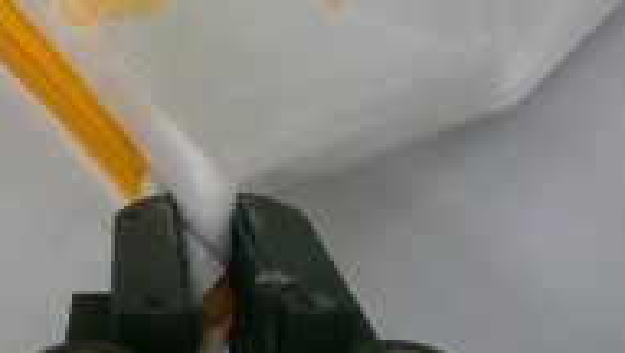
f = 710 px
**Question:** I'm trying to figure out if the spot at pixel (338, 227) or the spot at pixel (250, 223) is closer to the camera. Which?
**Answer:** In the comparison between the spot at pixel (338, 227) and the spot at pixel (250, 223), the closer to the camera is the spot at pixel (250, 223).

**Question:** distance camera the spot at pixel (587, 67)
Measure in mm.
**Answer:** The spot at pixel (587, 67) is at a depth of 165 mm.

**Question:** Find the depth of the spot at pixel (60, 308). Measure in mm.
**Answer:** The spot at pixel (60, 308) lies at roughly 144 mm from the camera.

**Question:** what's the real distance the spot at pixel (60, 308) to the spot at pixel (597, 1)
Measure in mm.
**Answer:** Measured in 3D, the distance from the spot at pixel (60, 308) to the spot at pixel (597, 1) is 131 mm.

